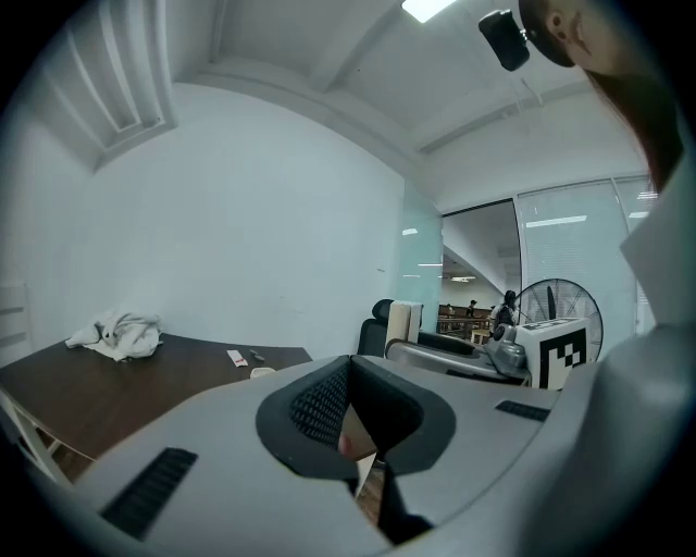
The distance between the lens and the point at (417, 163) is 7.6 feet.
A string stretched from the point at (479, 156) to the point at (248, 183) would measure 9.7 feet.
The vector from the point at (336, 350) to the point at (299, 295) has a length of 1.8 feet.
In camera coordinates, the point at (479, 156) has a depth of 5.6 feet.
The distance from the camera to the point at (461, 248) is 9.6 feet.
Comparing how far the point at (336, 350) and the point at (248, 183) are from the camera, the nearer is the point at (248, 183).
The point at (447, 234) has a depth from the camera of 8.6 feet.
